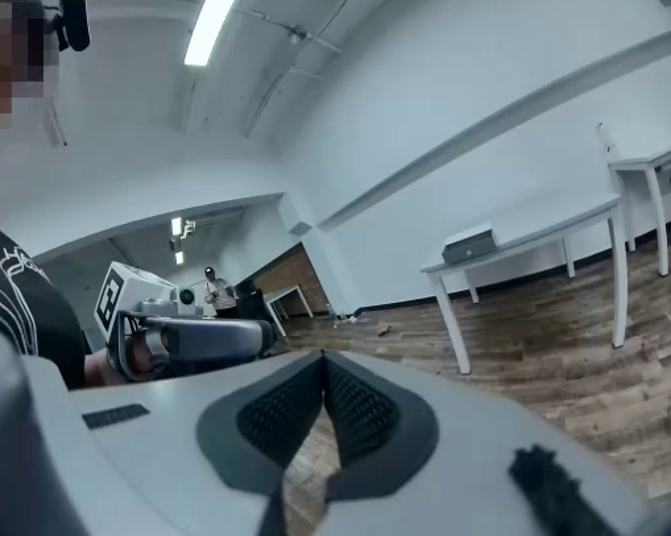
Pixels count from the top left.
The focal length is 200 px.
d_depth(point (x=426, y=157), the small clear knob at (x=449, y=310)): not found
point (x=344, y=303) z distance from camera: 2.89 m
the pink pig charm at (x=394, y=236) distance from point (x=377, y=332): pink pig charm not visible
pixel of the box: (x=469, y=244)
line length point (x=372, y=252) to point (x=178, y=186): 2.41 m
